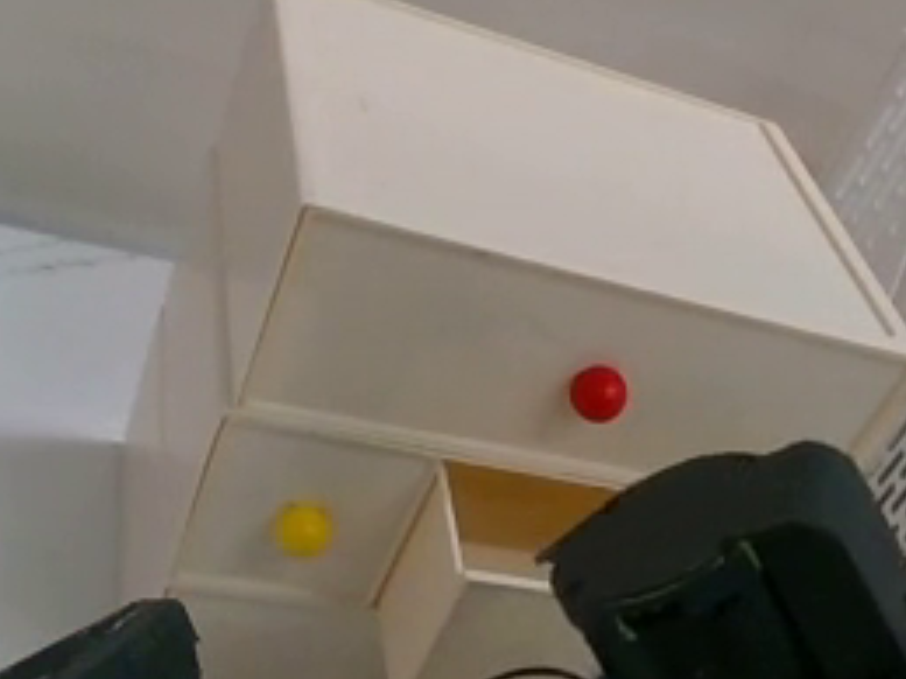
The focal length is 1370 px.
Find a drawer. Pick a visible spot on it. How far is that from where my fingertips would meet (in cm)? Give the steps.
Where the fingertips would meet: pixel (547, 627), depth ≈ 14.9 cm
Drawer: pixel (355, 495), depth ≈ 46.4 cm
Forward = object depth − fingertip depth = 46.4 − 14.9 = 31.5 cm
Right of the fingertips ≈ -7.7 cm
Down from the fingertips ≈ -1.0 cm
Straight-line distance = √(forward² + right² + down²) = √(31.5² + (-7.7)² + (-1.0)²) = 32.4 cm
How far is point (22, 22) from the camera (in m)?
0.677
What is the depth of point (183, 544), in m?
0.461
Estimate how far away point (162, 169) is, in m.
0.747
